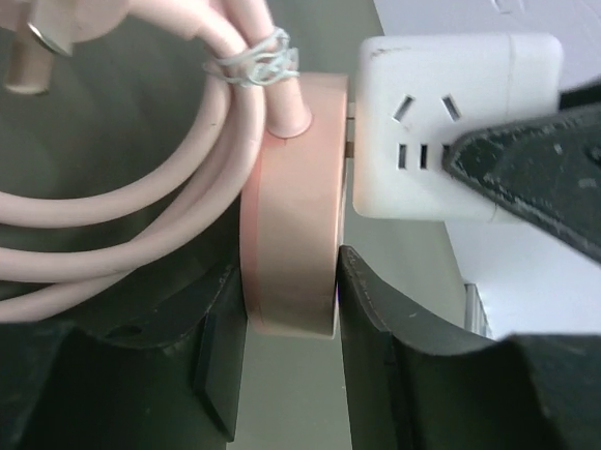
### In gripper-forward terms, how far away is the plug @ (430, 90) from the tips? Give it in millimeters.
roughly 17 millimeters

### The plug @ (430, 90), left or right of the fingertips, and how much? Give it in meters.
right: 0.039 meters

